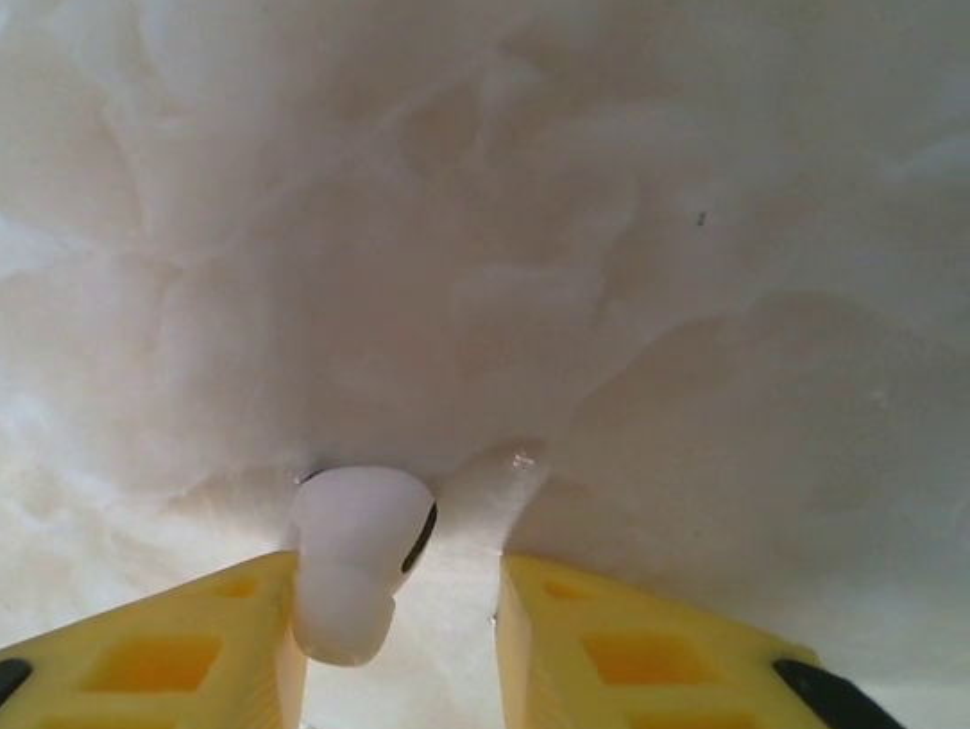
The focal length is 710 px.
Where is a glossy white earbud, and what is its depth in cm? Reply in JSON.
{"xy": [364, 522], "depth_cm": 8.6}
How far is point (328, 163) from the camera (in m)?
0.08
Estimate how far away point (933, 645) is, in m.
0.08
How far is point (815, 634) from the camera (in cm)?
8.1
